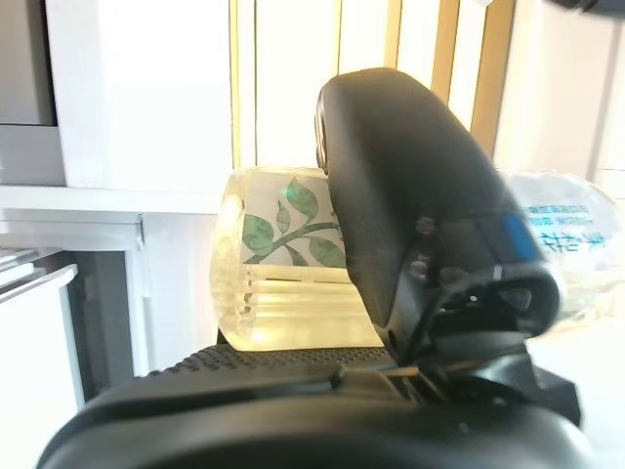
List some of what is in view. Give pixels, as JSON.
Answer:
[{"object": "bottle", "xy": [284, 258]}]

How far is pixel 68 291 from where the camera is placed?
38.9cm
